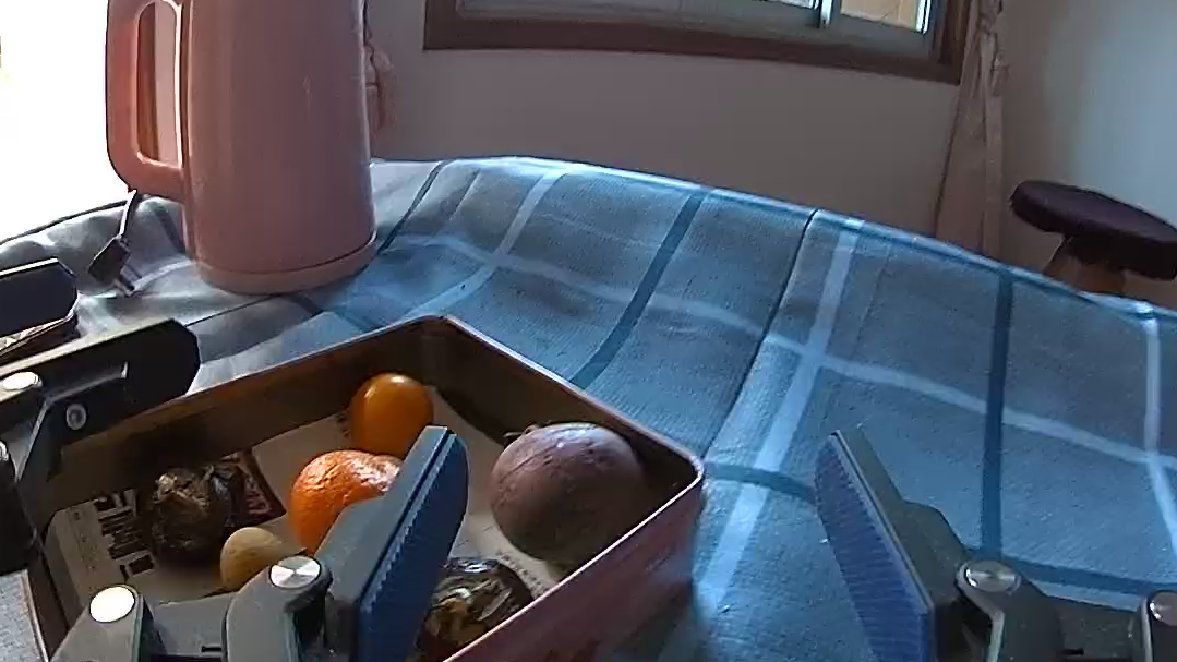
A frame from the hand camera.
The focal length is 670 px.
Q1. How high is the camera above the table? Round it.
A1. The camera is at 0.18 m.

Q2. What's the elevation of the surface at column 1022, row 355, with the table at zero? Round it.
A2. Its height is 0.02 m.

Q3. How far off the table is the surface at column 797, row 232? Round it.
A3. It's 0.04 m up.

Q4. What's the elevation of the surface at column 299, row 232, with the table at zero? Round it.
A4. Its height is 0.02 m.

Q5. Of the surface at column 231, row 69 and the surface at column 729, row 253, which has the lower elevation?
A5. The surface at column 729, row 253 is lower.

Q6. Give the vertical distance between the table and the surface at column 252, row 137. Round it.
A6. Its height is 0.08 m.

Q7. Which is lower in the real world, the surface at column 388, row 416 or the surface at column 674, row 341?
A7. It's the surface at column 674, row 341.

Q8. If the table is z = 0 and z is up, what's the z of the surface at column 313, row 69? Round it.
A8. It's 0.12 m up.

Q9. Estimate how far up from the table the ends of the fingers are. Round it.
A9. The drop is 0.09 m.

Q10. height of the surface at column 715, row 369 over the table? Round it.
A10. It's 0.00 m up.

